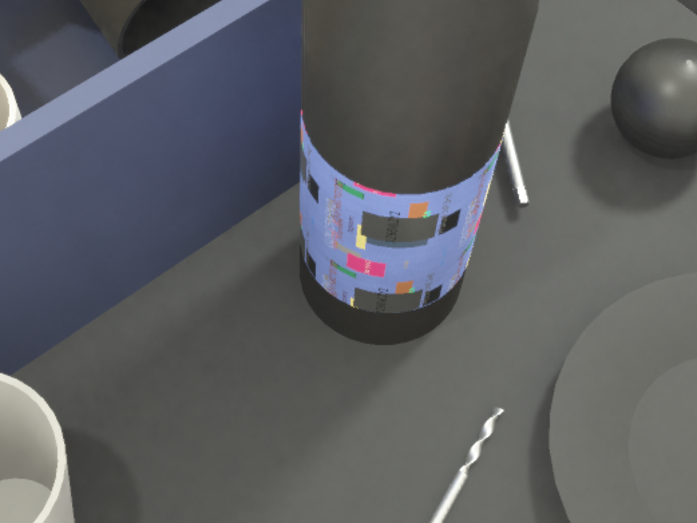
am i right that the surface at (24, 428) is further from camera than the ball located at (672, 98)
1. No 2. Yes
1
am i right that the surface at (373, 169) is further from camera than the surface at (122, 276)
1. Yes 2. No
2
am i right that the surface at (198, 281) is further from camera than the surface at (209, 103)
1. No 2. Yes
2
Depth reading at the surface at (32, 494)?
1. 998 millimetres 2. 585 millimetres
2
Range to the surface at (16, 371)?
1. 1304 millimetres 2. 618 millimetres
2
